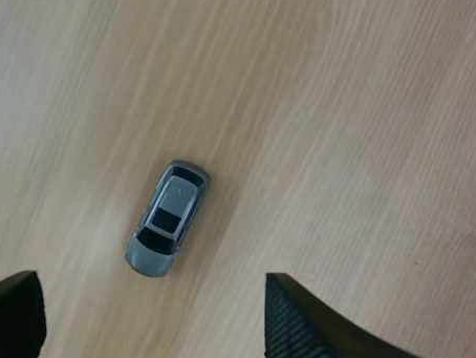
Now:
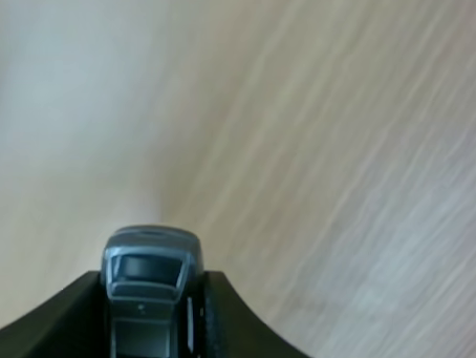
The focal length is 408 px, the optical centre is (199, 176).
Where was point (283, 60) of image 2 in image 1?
[178, 15]
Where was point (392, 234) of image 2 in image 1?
[266, 127]
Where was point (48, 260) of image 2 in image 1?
[22, 182]
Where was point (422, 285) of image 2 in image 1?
[290, 159]
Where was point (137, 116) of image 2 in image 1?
[80, 63]
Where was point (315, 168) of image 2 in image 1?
[209, 87]
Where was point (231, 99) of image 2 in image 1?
[146, 44]
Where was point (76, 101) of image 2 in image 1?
[32, 56]
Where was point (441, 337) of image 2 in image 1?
[308, 194]
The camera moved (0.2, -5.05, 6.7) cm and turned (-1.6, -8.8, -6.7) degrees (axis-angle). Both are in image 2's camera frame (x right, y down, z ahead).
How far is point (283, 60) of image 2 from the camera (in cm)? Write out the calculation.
Same point in image 1: (178, 15)
Lens distortion: small
Without the rotation = (178, 15) rotated by (1.6, 8.8, 6.7) degrees = (261, 3)
Parallax in y = 3 - 60 = -57 px
Pixels from centre = 3 - 176 = -173 px
Depth = (focal length * move down - pixels from centre * move ahead) / parallax = (408 * (-5.05) - (-173) * 6.7) / (-57) = (-2060.4 - (-1159.1)) / (-57) = -901.3 / (-57) = 15.8 cm
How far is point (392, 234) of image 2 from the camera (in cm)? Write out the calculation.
Same point in image 1: (266, 127)
Lens distortion: small
Without the rotation = (266, 127) rotated by (1.6, 8.8, 6.7) degrees = (339, 126)
Parallax in y = 126 - 234 = -108 px
Pixels from centre = 126 - 176 = -50 px
Depth = (focal length * move down - pixels from centre * move ahead) / parallax = (408 * (-5.05) - (-50) * 6.7) / (-108) = (-2060.4 - (-335)) / (-108) = -1725.4 / (-108) = 16.0 cm
